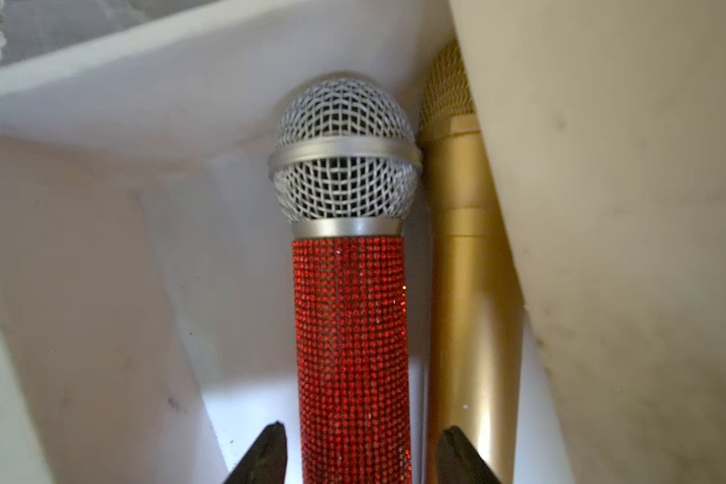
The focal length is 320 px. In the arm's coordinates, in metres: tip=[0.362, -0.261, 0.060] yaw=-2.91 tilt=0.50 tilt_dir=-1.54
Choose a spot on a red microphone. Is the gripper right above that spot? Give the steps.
Red microphone: at (352, 358)
Where the gripper would land: (357, 444)
Gap right in the image ~ -0.001 m
Gap up in the image ~ 0.025 m
Image right, in the arm's axes = (cos(yaw), sin(yaw)) = (cos(-2.91), sin(-2.91)) = (-0.973, -0.230)
Image up, in the arm's axes = (-sin(yaw), cos(yaw)) = (0.230, -0.973)
Move = gap right * image right + gap up * image up = -0.001 * (-0.973, -0.230) + 0.025 * (0.230, -0.973) = (0.007, -0.024) m
Goal = tip + move = (0.362, -0.261) + (0.007, -0.024) = (0.369, -0.285) m
Distance to move = sqrt(0.007**2 + (-0.024)**2) = 0.025 m
Lined up (within 0.02 m)? 0.025 >= 0.02, so no
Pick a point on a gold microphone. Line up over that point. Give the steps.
Gold microphone: at (467, 283)
Where the gripper would land: (357, 444)
Gap right in the image ~ 0.037 m
Gap up in the image ~ 0.045 m
Image right, in the arm's axes = (cos(yaw), sin(yaw)) = (cos(-2.91), sin(-2.91)) = (-0.973, -0.230)
Image up, in the arm's axes = (-sin(yaw), cos(yaw)) = (0.230, -0.973)
Move = gap right * image right + gap up * image up = 0.037 * (-0.973, -0.230) + 0.045 * (0.230, -0.973) = (-0.026, -0.052) m
Goal = tip + move = (0.362, -0.261) + (-0.026, -0.052) = (0.336, -0.313) m
Distance to move = sqrt((-0.026)**2 + (-0.052)**2) = 0.058 m
Lined up already (within 0.02 m)? 0.058 >= 0.02, so no
